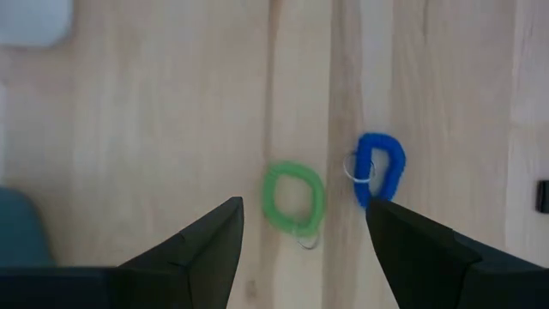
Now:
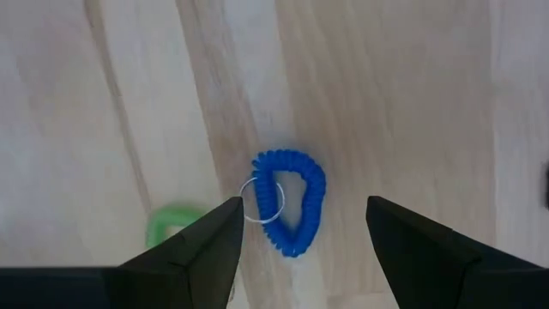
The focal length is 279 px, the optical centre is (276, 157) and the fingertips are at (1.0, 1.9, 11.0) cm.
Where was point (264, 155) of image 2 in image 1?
[367, 135]
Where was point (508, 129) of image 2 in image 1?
[516, 154]
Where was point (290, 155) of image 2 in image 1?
[385, 139]
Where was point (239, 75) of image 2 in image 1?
[360, 79]
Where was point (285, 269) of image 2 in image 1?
[360, 226]
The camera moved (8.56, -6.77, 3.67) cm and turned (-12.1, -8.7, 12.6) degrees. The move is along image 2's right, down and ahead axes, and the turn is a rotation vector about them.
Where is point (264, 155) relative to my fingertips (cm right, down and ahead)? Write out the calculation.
Match in image 1: (367, 135)
Lens distortion: small
With the camera's turn undone = (367, 135) rotated by (12.1, 8.7, -12.6) degrees = (408, 44)
Disparity in x = 408 - 264 = 144 px
Pixels from centre = 408 - 276 = 132 px
Depth = (focal length × move right - pixels from centre × move ahead) / disparity = (279 × 8.56 - 132 × 3.67) / 144 = (2388.24 - 484.44) / 144 = 1903.8 / 144 = 13.2 cm
Right of the camera = (x - centre x) × depth / focal length = (264 - 276) × 13.2 / 279 = -0.6 cm
Down from the camera = (y - centre y) × depth / focal length = (155 - 157) × 13.2 / 279 = -0.1 cm
Offset = (right, down, depth) - fingertips = (-0.6, -0.1, 13.2) - (1.0, 1.9, 11.0) = (-1.6, -2.0, 2.2) cm
Between the fingers? no
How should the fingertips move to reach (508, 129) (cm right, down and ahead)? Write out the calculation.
Match in image 1: (516, 154)
Lens distortion: small
With the camera's turn undone = (516, 154) rotated by (12.1, 8.7, -12.6) degrees = (602, 18)
Disparity in y = 18 - 129 = -111 px
Pixels from centre = 18 - 157 = -139 px
Depth = (focal length × move down - pixels from centre × move ahead) / disparity = (279 × (-6.77) - (-139) × 3.67) / (-111) = (-1888.83 - (-510.13)) / (-111) = -1378.7 / (-111) = 12.4 cm
Right of the camera = (x - centre x) × depth / focal length = (508 - 276) × 12.4 / 279 = 10.3 cm
Down from the camera = (y - centre y) × depth / focal length = (129 - 157) × 12.4 / 279 = -1.2 cm
Offset = (right, down, depth) - fingertips = (10.3, -1.2, 12.4) - (1.0, 1.9, 11.0) = (9.3, -3.1, 1.4) cm
Between the fingers? no
